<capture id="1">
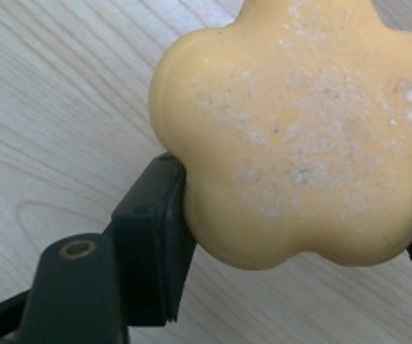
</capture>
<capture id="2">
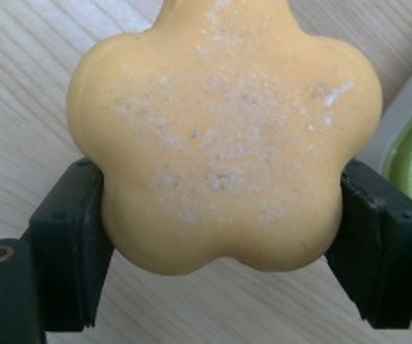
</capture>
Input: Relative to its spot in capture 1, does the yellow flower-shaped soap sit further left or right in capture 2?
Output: left
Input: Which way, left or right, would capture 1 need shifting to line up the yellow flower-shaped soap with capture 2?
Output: left
